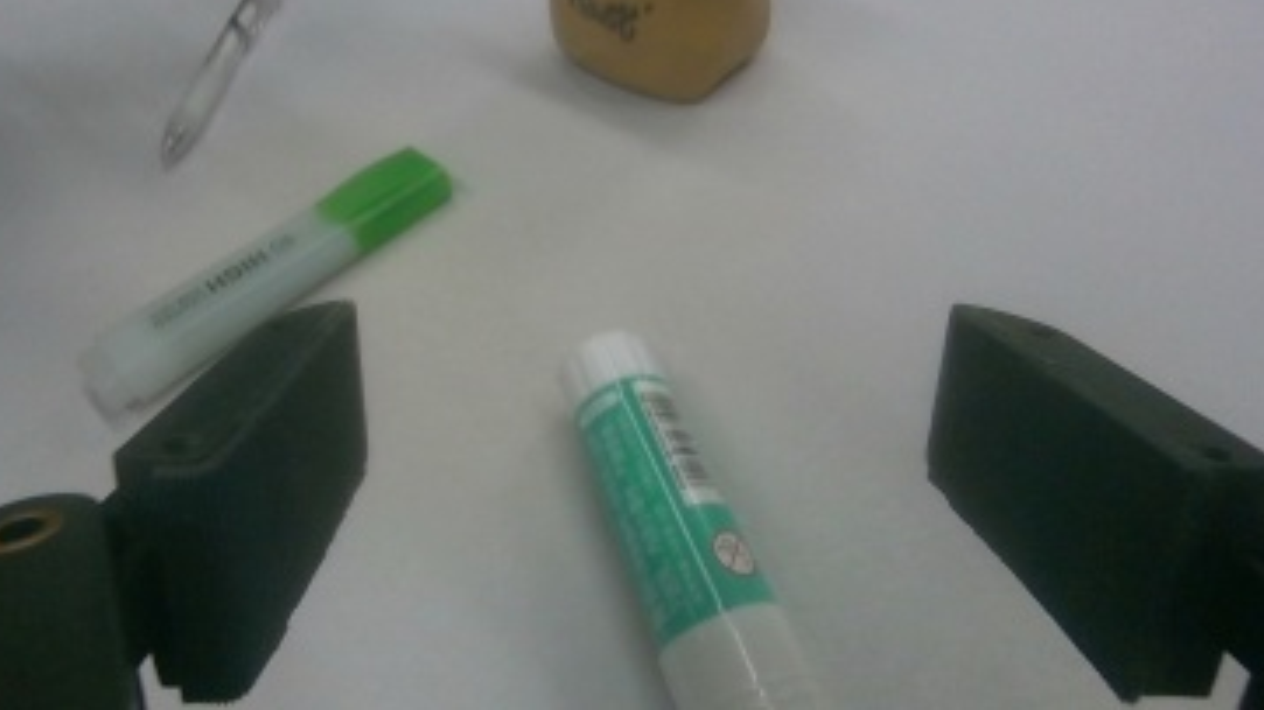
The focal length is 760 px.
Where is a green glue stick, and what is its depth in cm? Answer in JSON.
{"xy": [733, 666], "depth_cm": 13.1}
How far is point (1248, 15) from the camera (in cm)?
29.6
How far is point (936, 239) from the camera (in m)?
0.230
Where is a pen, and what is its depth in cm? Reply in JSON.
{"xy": [260, 1], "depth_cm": 36.1}
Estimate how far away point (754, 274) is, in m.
0.226
